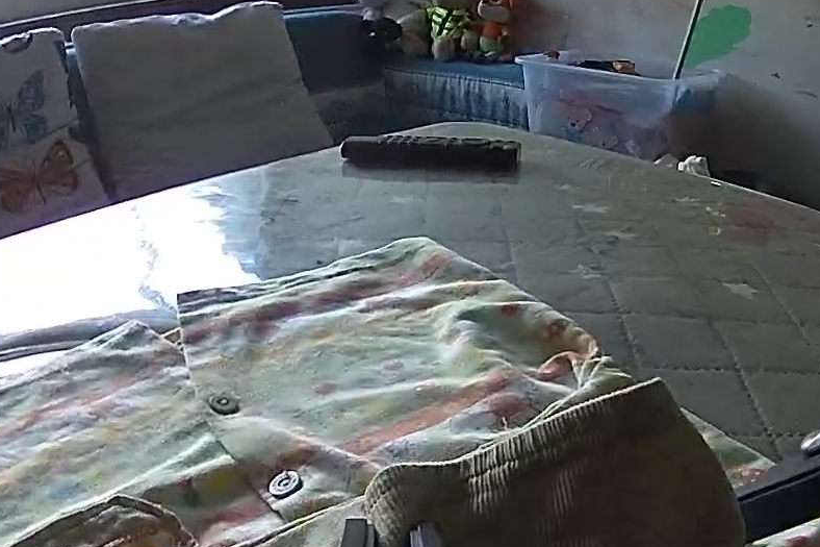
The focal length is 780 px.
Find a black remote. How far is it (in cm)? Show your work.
Pixel: (399, 152)
Edges: (341, 148), (519, 155)
Apparent size = sqrt((519 - 341)^2 + (155 - 148)^2) = 178 px
Actual size: about 16.7 cm
Distance = focal length * actual size / apparent size = 780 * 16.7 / 178 = 73.2 cm
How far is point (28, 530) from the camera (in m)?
0.27
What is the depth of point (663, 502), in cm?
17.5
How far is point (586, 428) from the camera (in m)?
0.17
